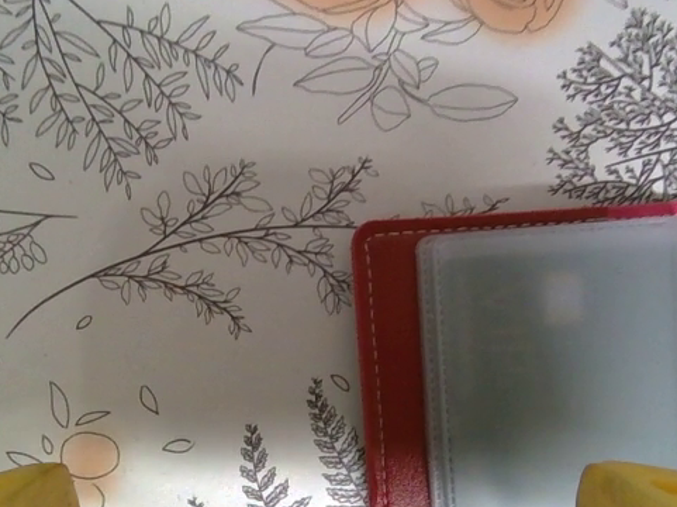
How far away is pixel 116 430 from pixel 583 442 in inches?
4.25

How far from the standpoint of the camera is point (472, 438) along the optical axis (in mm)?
125

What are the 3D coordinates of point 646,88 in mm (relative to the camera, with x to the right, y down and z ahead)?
(72, -39, 130)

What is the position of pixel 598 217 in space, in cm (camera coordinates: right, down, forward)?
(6.0, -0.8, 12.7)

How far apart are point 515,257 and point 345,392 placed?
0.163 feet

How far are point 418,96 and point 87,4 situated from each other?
75 millimetres

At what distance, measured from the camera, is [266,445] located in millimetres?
122

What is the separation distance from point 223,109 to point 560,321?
91 millimetres

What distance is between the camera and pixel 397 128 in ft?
0.41

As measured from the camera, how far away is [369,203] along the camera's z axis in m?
0.12

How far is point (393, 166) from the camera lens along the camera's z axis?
0.12 m

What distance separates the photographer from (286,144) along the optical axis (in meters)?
0.12

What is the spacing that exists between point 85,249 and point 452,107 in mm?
88

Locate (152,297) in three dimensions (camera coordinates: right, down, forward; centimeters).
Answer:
(-4.1, 1.0, 12.0)

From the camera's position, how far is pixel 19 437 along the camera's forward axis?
0.12 m

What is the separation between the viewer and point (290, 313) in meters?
0.12

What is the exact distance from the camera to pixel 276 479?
12.2cm

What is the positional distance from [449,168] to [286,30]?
4.8 centimetres
